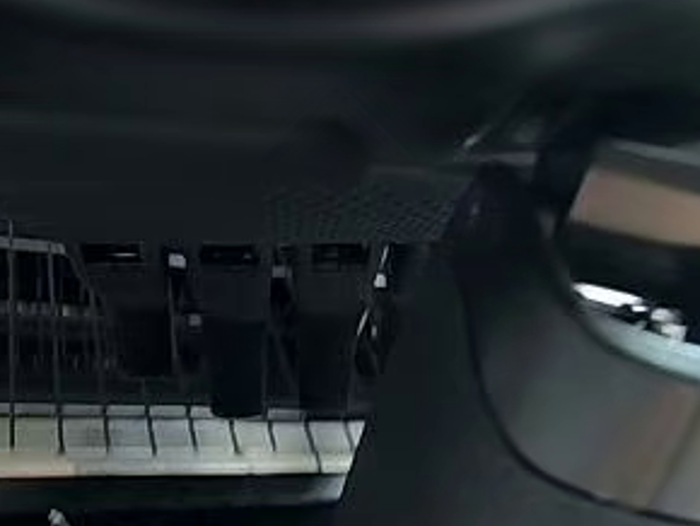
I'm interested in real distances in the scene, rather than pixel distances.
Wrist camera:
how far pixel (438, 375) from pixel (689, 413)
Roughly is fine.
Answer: About 2 cm
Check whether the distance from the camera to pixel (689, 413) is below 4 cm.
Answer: Nope
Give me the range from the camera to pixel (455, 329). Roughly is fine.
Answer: About 6 cm
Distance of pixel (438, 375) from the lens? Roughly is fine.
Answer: About 6 cm
